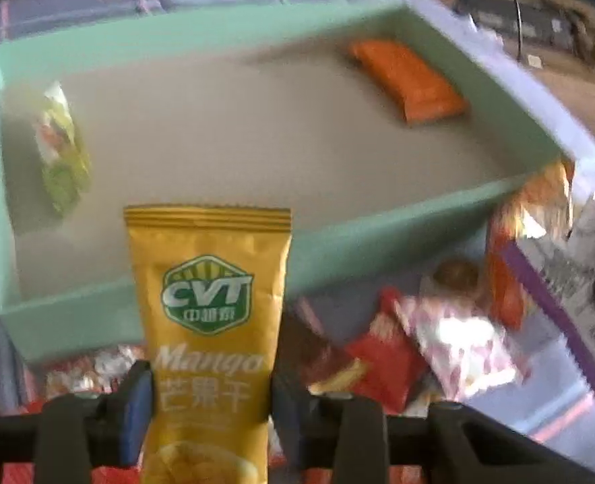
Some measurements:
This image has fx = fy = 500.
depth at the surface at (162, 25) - 35.7 cm
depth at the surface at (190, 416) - 13.5 cm
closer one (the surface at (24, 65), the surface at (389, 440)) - the surface at (389, 440)
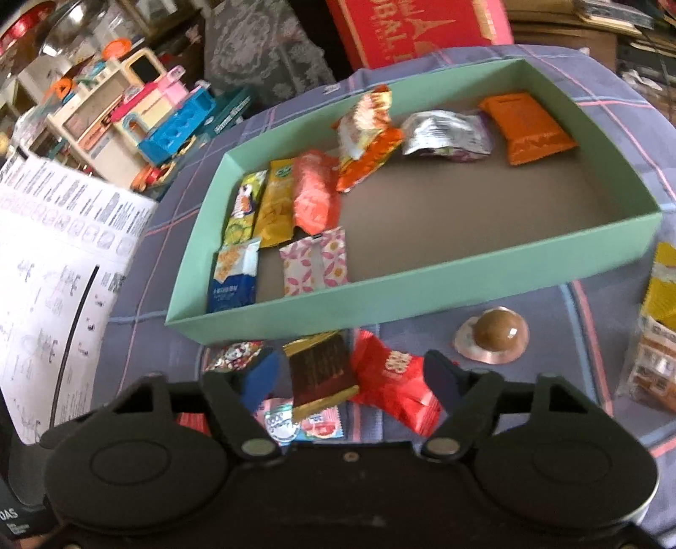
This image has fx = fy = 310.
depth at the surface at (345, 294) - 18.7 cm
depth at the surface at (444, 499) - 4.1 cm
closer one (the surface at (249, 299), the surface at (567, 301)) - the surface at (567, 301)
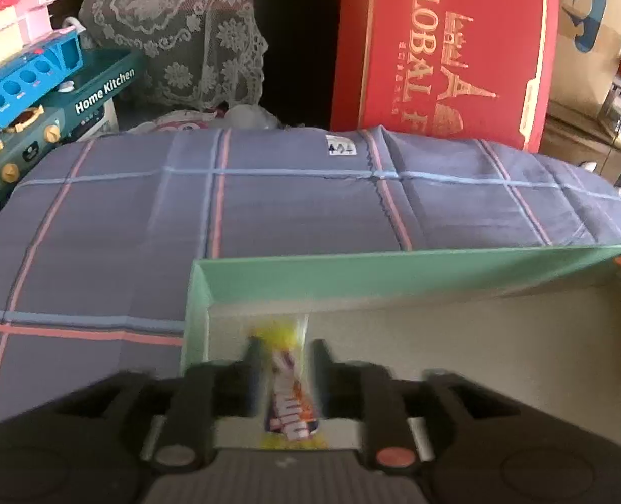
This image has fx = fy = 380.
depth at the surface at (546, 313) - 25.7 cm
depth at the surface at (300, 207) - 31.4 cm
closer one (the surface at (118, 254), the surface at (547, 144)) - the surface at (118, 254)
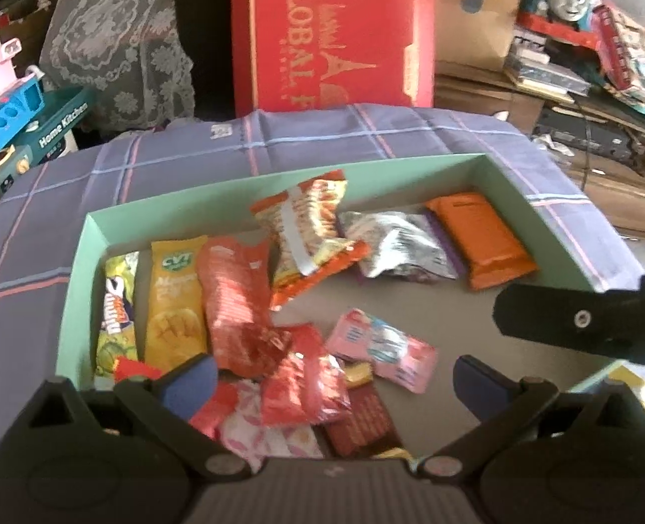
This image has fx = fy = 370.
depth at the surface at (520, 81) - 62.2 cm
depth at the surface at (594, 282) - 30.6 cm
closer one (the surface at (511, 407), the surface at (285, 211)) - the surface at (511, 407)
